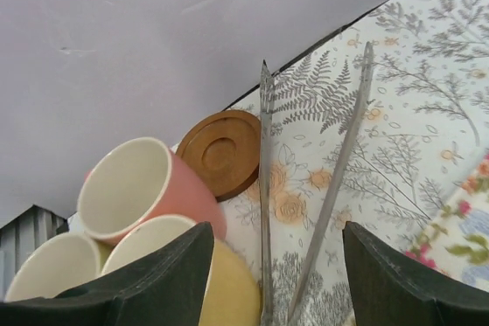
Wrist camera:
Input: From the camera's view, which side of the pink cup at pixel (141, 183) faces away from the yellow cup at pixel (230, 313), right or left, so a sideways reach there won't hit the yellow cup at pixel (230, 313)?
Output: left
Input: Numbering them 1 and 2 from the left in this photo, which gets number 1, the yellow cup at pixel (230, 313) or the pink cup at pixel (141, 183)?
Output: the pink cup
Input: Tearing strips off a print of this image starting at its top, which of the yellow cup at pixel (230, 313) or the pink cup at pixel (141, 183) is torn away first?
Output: the pink cup
